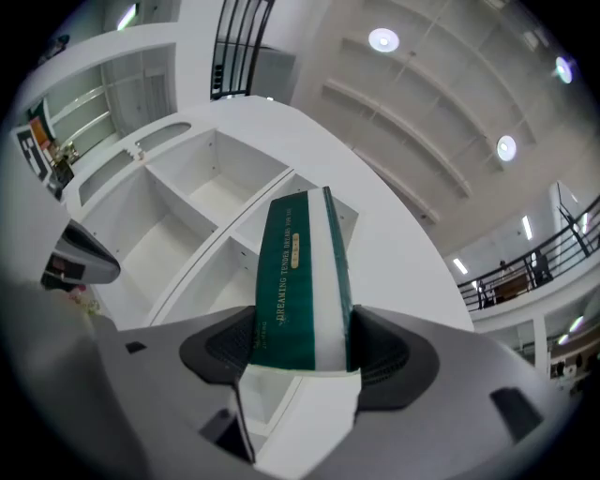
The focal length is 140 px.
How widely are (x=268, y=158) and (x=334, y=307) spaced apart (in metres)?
0.536

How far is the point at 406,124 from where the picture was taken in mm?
2945

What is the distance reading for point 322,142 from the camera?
128.0 centimetres

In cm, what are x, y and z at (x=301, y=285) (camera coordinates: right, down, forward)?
(-0.1, 3.0, 8.9)

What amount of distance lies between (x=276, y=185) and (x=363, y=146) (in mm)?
4710

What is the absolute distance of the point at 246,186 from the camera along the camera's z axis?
635mm

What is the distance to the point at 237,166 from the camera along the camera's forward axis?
56.3 cm

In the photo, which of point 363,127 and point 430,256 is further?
point 363,127

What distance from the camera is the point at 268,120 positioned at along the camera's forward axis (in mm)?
1177

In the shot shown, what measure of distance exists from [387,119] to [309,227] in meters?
5.169

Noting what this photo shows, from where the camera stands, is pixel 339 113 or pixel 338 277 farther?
pixel 339 113

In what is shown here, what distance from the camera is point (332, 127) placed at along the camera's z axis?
3.693 meters

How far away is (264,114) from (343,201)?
5.083 ft

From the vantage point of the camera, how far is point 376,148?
3.655m

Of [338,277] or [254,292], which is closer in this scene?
[338,277]

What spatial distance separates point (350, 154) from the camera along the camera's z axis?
136.6cm

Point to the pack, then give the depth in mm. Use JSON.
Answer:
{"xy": [300, 280], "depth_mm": 91}

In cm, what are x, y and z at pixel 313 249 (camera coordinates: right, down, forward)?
(0.7, 0.8, 10.0)
